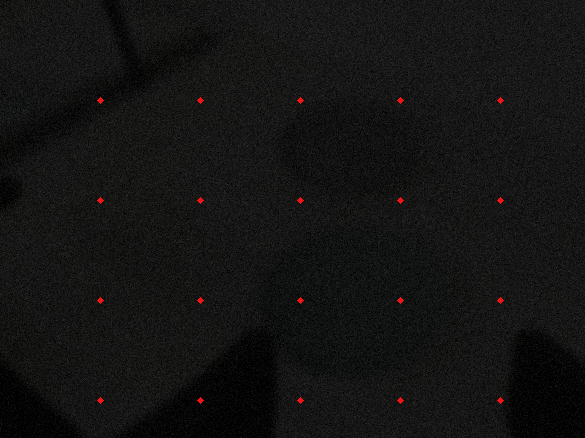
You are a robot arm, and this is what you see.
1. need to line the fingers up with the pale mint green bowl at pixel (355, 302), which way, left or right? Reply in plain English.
Aligning the TCP with the pale mint green bowl at pixel (355, 302) requires a shift to the left.
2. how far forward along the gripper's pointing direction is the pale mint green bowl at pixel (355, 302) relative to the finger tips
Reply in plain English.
Looking down the gripper's axis, the fingertips are behind the pale mint green bowl at pixel (355, 302) by 38.1 centimeters.
